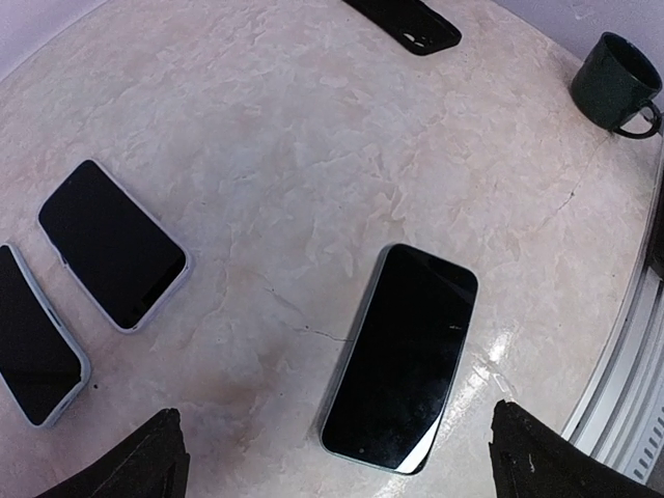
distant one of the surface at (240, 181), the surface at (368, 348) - the surface at (240, 181)
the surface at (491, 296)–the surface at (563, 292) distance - 7.1 cm
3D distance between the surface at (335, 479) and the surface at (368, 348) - 8.9 cm
